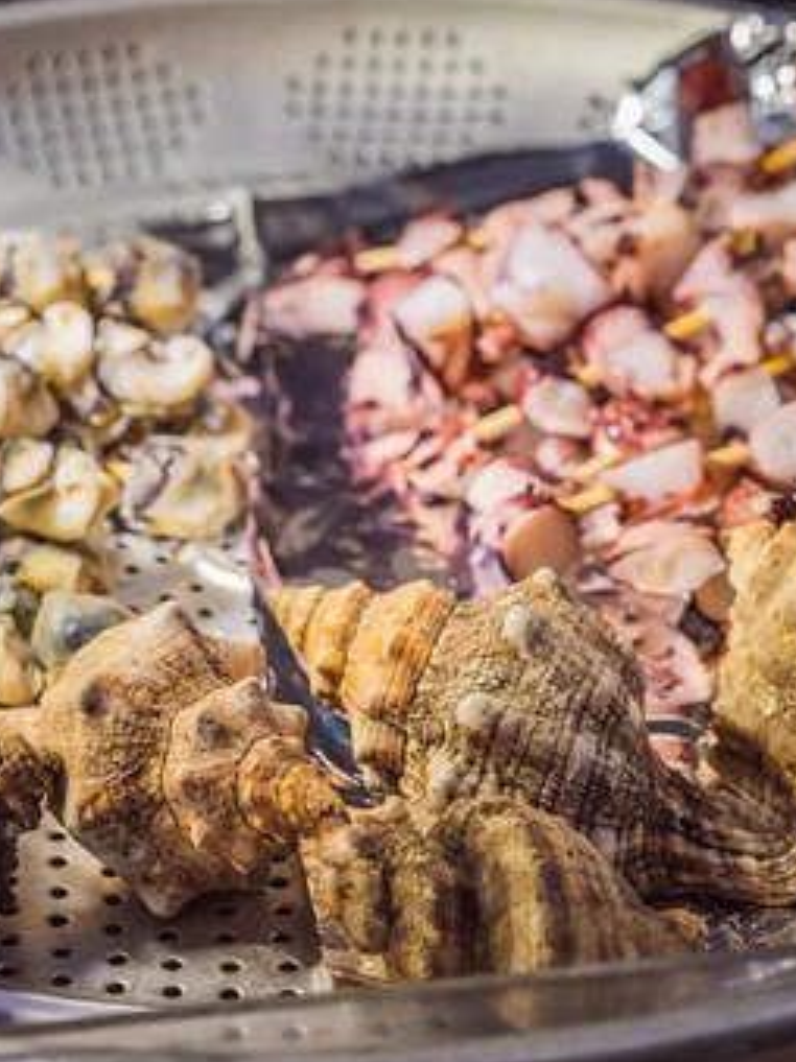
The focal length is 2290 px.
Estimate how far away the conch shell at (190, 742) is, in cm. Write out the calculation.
Edges: (92, 639), (262, 883)
Real span ≈ 6.1 cm
Apparent span = √((262 − 92)² + (883 − 639)²) = 297 px
Depth = focal length × real span / apparent span = 2290 × 6.1 / 297 = 47.0 cm
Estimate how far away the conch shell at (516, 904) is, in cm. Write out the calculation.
Edges: (322, 957), (672, 923)
Real span ≈ 6.5 cm
Apparent span = √((672 − 322)² + (957 − 923)²) = 352 px
Depth = focal length × real span / apparent span = 2290 × 6.5 / 352 = 42.3 cm
